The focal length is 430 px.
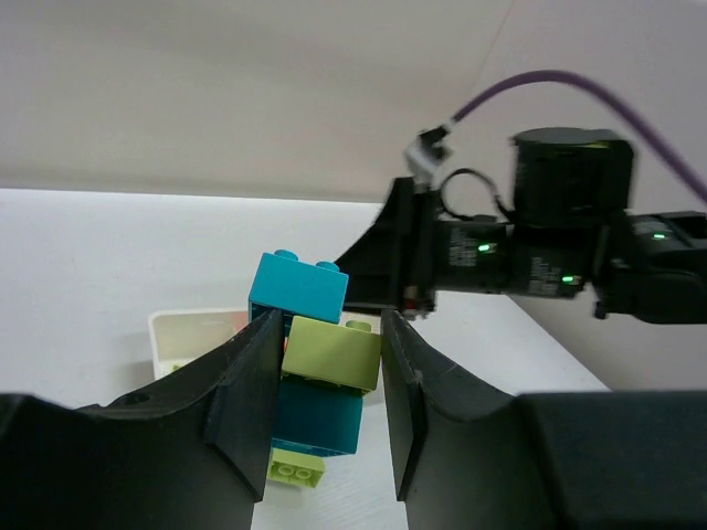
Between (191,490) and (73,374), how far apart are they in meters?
0.429

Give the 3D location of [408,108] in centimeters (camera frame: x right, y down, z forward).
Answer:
(10.8, -33.6, 88.9)

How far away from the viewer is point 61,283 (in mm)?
493

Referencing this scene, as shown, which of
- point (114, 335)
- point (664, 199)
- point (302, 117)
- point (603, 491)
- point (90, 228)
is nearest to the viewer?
point (603, 491)

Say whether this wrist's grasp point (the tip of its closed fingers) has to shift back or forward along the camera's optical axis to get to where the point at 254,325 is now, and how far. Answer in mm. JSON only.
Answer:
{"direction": "back", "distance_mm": 24}

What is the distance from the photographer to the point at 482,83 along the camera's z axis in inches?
36.16

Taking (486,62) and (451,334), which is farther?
(486,62)

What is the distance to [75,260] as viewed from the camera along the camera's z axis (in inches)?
20.84

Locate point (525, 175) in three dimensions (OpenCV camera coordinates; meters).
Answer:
(0.106, -0.060, 0.269)

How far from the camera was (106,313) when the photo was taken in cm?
48.2

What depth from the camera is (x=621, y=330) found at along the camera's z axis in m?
0.730

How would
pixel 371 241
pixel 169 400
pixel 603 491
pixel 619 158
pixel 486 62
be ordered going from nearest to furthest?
pixel 603 491
pixel 169 400
pixel 619 158
pixel 371 241
pixel 486 62

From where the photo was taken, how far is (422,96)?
88.7 centimetres

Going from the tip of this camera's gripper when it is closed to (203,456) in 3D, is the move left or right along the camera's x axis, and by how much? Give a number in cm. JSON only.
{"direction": "left", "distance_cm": 1.7}

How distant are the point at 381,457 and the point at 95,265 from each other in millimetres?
414

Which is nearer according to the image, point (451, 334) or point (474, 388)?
point (474, 388)

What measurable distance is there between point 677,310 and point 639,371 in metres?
0.531

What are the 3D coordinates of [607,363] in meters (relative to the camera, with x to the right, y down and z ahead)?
(0.441, 0.163, 0.752)

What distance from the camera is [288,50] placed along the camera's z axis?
69.1 cm

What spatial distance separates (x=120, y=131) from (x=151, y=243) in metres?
0.188

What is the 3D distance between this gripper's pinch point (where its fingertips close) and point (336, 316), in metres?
0.004

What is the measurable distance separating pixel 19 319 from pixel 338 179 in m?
0.622

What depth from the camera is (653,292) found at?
0.897 feet

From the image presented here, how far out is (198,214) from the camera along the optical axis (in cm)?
70.4

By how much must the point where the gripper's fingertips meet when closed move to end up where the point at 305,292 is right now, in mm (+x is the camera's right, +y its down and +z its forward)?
(-12, -9, 3)

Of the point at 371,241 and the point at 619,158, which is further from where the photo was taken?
the point at 371,241

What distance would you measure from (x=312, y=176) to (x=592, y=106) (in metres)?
0.525
